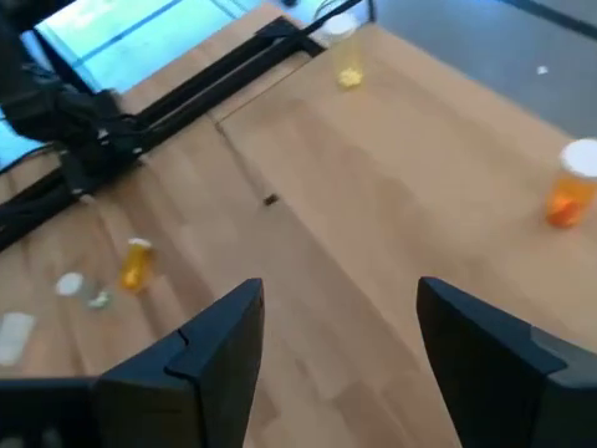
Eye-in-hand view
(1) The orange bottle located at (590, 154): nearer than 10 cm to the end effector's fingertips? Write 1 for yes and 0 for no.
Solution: 0
